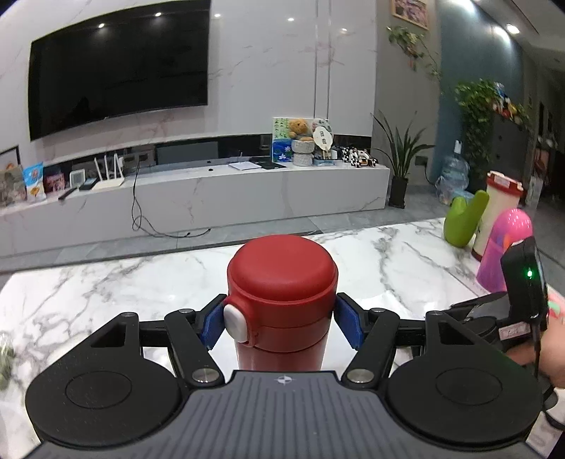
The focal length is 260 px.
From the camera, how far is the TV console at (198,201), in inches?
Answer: 55.0
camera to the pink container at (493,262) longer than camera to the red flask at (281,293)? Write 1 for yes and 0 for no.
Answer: 1
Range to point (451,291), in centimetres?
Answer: 38.0
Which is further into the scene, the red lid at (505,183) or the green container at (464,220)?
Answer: green container
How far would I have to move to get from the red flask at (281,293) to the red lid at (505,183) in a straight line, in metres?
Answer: 0.520
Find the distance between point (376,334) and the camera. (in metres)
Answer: 0.082
